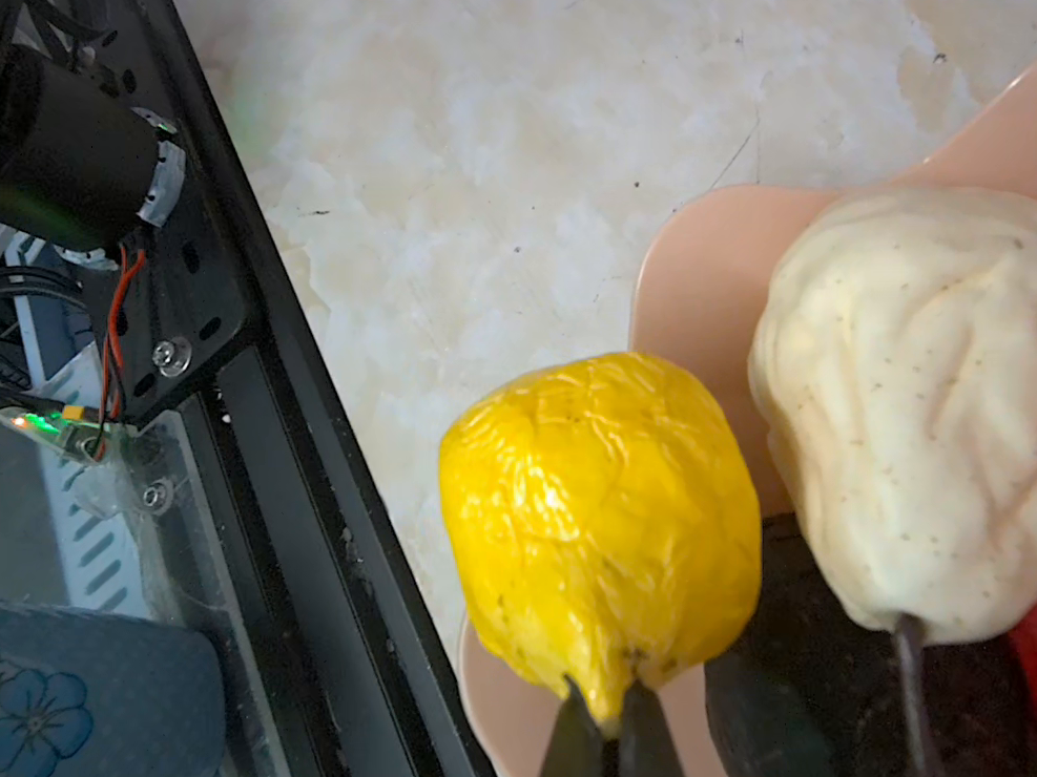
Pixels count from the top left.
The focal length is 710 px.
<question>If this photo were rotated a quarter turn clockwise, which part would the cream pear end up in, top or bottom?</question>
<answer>bottom</answer>
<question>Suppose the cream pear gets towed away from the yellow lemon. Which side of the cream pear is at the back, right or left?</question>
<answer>left</answer>
